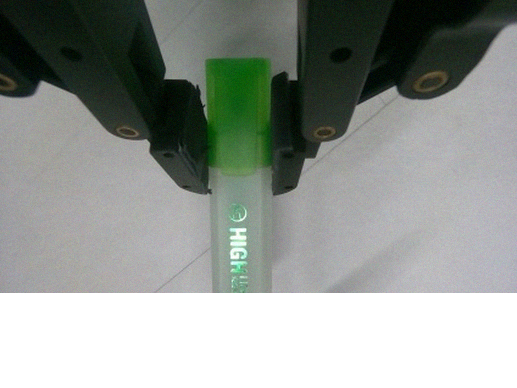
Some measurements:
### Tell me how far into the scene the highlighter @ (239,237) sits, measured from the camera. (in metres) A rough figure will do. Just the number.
0.10

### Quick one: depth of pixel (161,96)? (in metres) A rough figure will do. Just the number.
0.08

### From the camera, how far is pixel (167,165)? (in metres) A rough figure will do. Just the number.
0.09

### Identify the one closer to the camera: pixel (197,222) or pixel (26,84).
pixel (26,84)

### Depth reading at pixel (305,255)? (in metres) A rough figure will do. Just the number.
0.14

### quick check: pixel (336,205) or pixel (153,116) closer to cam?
pixel (153,116)

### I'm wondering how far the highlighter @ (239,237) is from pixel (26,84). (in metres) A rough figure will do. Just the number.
0.08

